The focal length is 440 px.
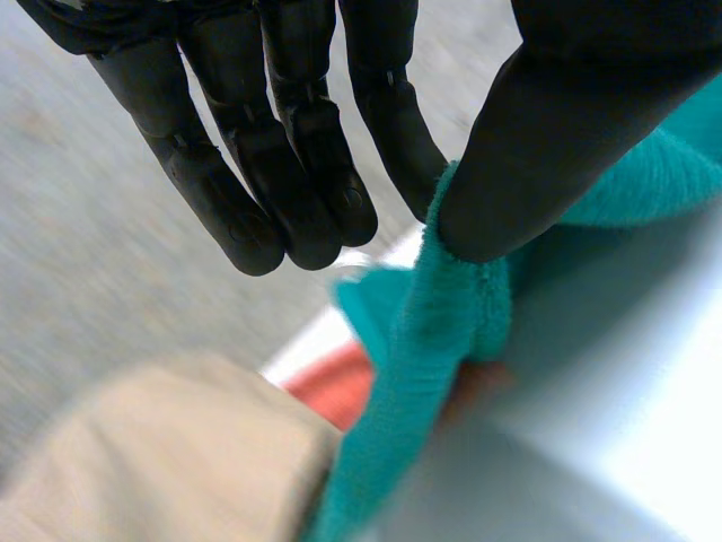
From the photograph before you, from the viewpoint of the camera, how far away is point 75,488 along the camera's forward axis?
204 millimetres

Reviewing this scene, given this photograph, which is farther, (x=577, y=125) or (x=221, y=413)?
(x=221, y=413)

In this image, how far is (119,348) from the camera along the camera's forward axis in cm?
55.2

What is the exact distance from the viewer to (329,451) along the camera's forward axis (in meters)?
0.233

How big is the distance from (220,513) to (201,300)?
403 millimetres

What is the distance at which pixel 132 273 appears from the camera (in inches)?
21.62

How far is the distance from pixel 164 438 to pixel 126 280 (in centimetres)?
37.4

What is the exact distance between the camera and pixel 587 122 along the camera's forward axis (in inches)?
2.44

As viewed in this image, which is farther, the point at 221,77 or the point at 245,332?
the point at 245,332

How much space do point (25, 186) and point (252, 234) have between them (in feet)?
1.755

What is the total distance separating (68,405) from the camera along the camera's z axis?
1.768 ft

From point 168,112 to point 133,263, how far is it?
501 millimetres

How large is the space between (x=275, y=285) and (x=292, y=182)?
499 mm

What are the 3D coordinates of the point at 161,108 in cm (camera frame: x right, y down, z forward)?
(-4.8, -4.0, 10.6)

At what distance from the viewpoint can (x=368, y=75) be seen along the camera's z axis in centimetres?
13.6

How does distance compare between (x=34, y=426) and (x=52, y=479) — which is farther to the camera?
(x=34, y=426)

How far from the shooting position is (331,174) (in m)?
0.130

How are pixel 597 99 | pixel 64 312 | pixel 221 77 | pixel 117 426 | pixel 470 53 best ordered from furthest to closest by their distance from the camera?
pixel 470 53 → pixel 64 312 → pixel 117 426 → pixel 221 77 → pixel 597 99

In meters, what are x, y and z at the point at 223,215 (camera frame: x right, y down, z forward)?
(-0.036, -0.016, 0.115)

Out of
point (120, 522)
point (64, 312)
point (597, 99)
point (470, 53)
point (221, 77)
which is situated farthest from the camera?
point (470, 53)

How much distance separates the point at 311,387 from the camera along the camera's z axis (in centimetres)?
35.2

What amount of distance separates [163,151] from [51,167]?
511 millimetres

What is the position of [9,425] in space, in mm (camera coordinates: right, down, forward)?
(-419, 179, 522)
